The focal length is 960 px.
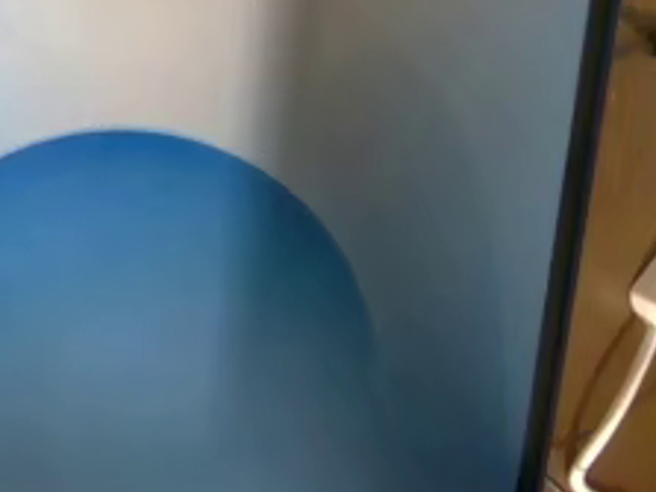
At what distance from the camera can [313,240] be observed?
0.084 m

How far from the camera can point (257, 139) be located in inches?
3.18

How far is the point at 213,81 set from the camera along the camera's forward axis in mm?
79

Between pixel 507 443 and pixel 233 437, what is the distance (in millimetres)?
25

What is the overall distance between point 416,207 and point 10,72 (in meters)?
0.036

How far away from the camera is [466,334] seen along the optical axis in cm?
8.8

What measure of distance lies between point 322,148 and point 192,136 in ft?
0.036

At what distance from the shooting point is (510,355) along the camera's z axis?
3.50 inches

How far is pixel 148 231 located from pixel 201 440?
20mm

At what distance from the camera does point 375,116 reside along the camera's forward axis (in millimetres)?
82

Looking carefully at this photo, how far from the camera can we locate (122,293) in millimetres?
81

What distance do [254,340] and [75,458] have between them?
0.064ft

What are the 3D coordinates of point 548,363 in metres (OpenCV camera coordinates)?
(0.019, 0.011, 0.091)

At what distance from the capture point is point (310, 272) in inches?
3.31

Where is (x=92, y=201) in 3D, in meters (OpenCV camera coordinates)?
(-0.020, -0.004, 0.079)

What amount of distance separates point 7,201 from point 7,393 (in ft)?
0.057

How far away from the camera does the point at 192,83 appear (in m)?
0.079

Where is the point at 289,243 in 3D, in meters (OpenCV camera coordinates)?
(-0.004, 0.000, 0.083)
